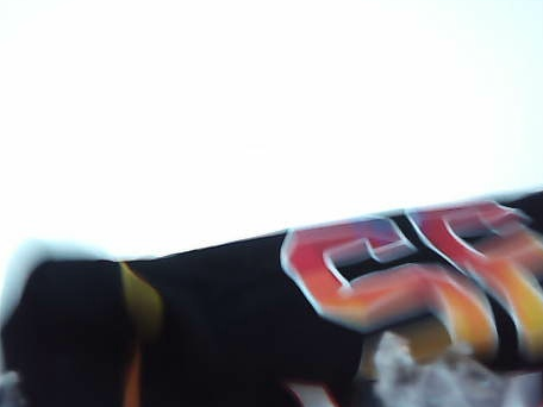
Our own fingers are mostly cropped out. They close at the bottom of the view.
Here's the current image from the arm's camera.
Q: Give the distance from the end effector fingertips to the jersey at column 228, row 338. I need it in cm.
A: 14.6 centimetres
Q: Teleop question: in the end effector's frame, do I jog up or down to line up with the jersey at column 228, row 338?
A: down
